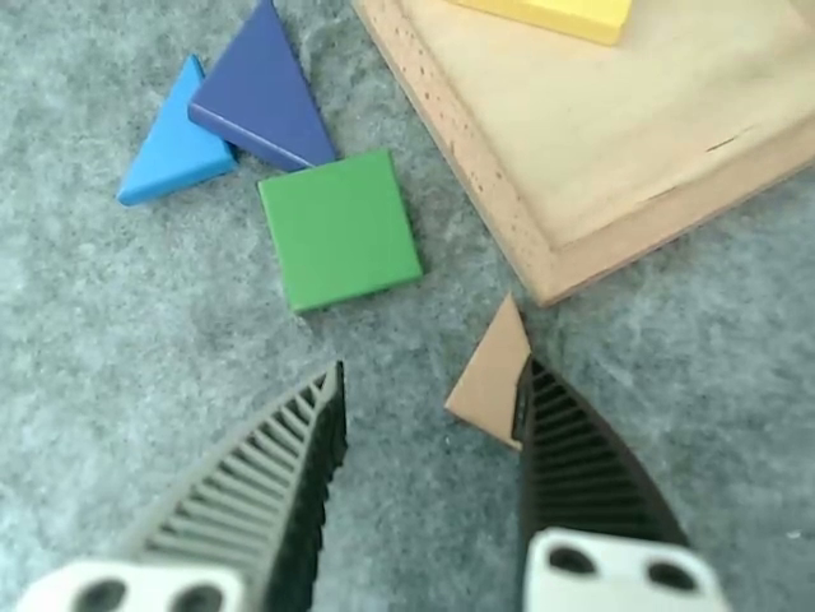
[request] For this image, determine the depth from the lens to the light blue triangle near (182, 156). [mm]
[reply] Roughly 147 mm.
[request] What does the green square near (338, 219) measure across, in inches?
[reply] Something like 1.2 in.
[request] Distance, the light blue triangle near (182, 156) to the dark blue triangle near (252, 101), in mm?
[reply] The distance is about 23 mm.
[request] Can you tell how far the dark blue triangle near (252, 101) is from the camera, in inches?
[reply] Somewhere near 5.7 in.
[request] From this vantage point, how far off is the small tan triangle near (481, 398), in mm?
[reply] Roughly 131 mm from the viewpoint.
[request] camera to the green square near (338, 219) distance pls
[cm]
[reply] The green square near (338, 219) sits about 13.1 cm away.
